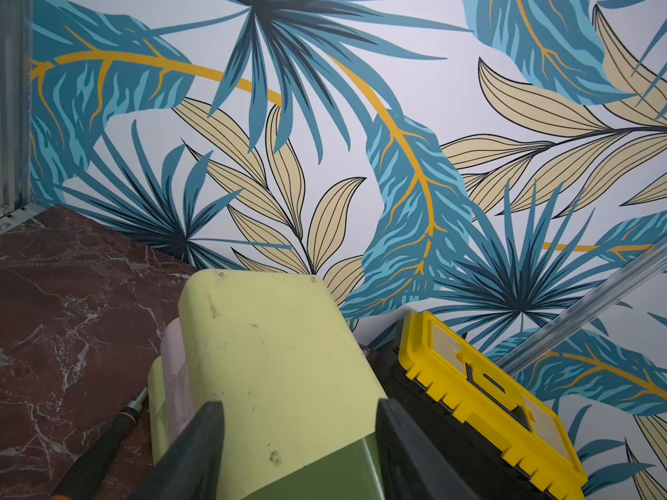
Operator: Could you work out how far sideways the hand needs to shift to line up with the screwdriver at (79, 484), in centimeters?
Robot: Left 22.3 centimeters.
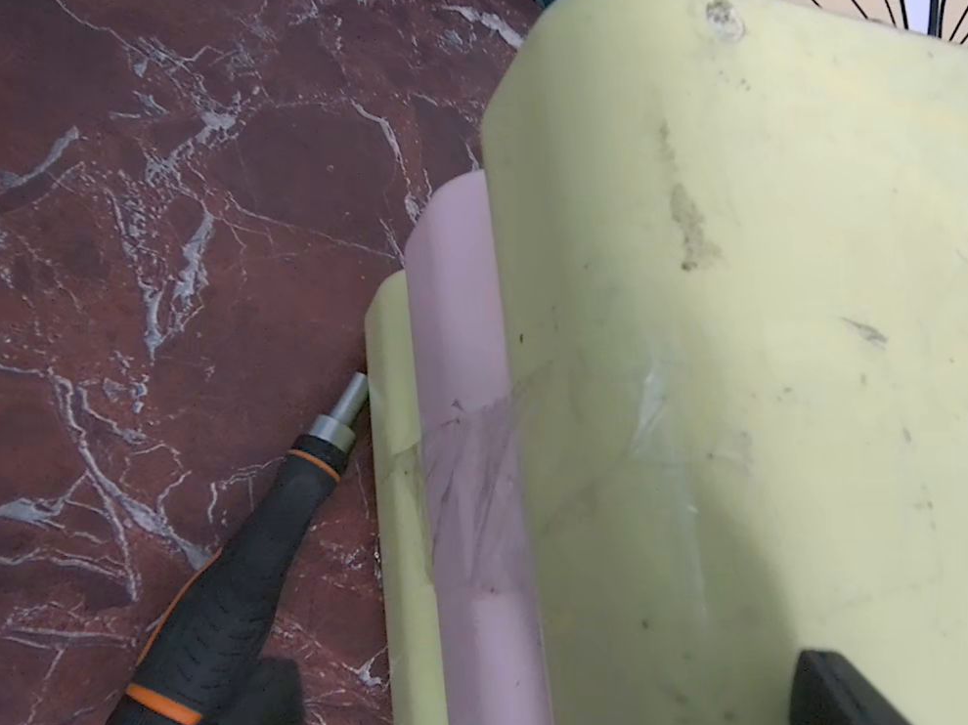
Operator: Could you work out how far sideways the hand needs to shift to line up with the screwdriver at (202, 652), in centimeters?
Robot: Left 11.8 centimeters.
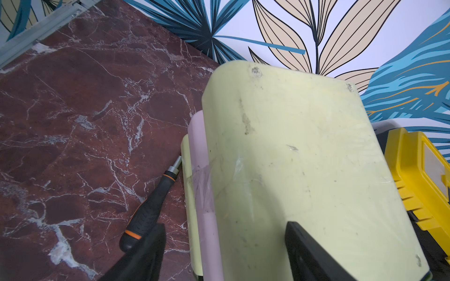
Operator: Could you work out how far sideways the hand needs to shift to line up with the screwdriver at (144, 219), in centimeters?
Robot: Left 12.0 centimeters.
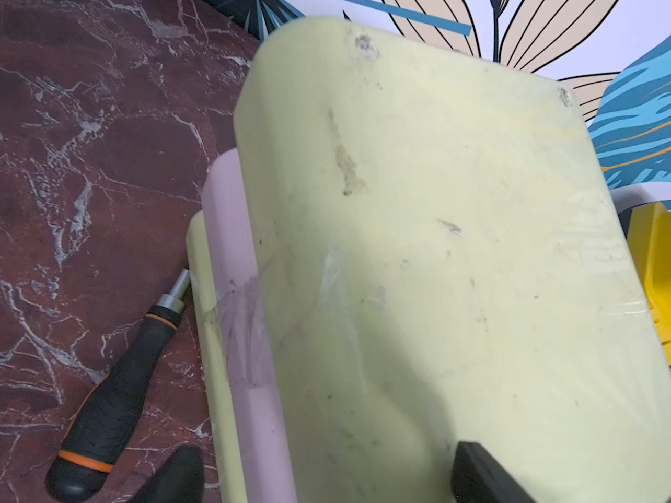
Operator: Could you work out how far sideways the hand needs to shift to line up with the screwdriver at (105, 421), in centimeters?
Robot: Left 13.9 centimeters.
